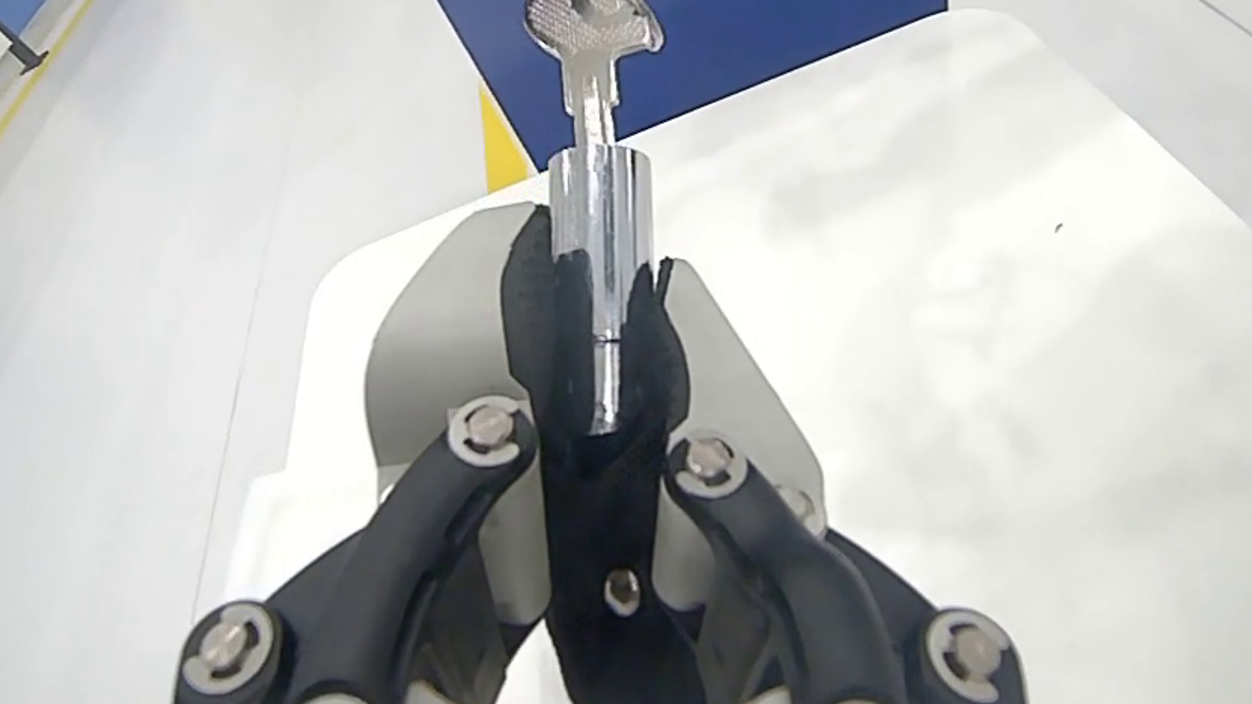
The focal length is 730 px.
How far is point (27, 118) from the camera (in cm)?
305.6
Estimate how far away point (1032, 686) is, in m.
0.283
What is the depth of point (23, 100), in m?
3.237
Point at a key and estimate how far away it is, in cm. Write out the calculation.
Position in the image: (588, 12)
Edges: (553, 55), (655, 17)
Size in pixels = √((655 - 553)² + (55 - 17)²) = 109 px
Actual size ≈ 2.0 cm
Distance = focal length · actual size / size in pixels = 730 · 2.0 / 109 = 13.4 cm
